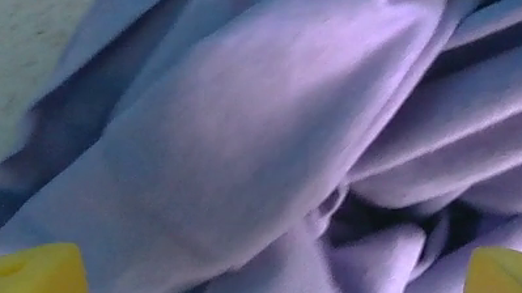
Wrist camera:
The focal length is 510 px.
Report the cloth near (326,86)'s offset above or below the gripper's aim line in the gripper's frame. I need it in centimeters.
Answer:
2.0 cm up
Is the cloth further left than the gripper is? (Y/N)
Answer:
N
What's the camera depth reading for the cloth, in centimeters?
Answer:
11.5 cm
